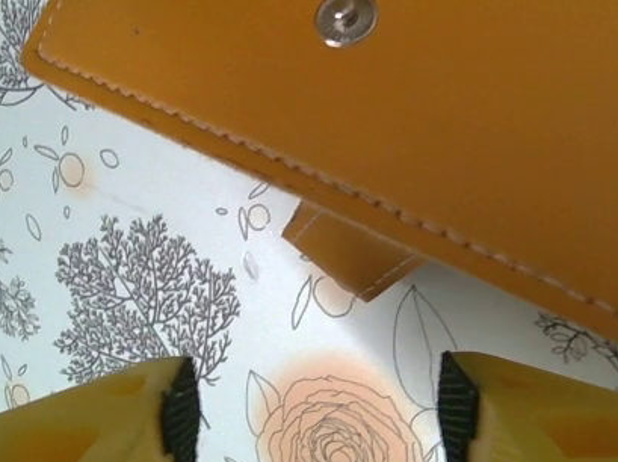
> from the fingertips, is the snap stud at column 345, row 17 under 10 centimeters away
yes
